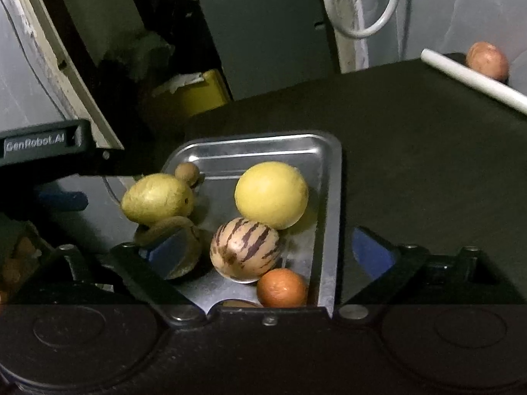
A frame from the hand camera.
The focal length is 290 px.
Q: Printed on a clear overhead transparency and flipped over, which side of the striped melon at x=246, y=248 would the white tube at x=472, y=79 show up on, left or right?
A) left
B) right
A: A
Q: To get the white tube more centred, should the arm rotate the camera a bit left?
A) yes
B) no
A: B
Q: If the rule is 'grab the striped melon unless it is farther from the camera than the white tube', should the striped melon be grabbed?
A) no
B) yes
A: B
Q: Dragging both straight at the camera, does the striped melon reach it before the white tube?
A) yes
B) no
A: A
Q: Sorting the striped melon and the white tube by pixel row counted from the top, largest first, which ends up first in the list: the white tube or the striped melon?
A) the striped melon
B) the white tube
A: A
Q: With a gradient filter shading the lower part of the frame, which of the white tube or the striped melon receives heavier shading?
A) the white tube
B) the striped melon
A: B
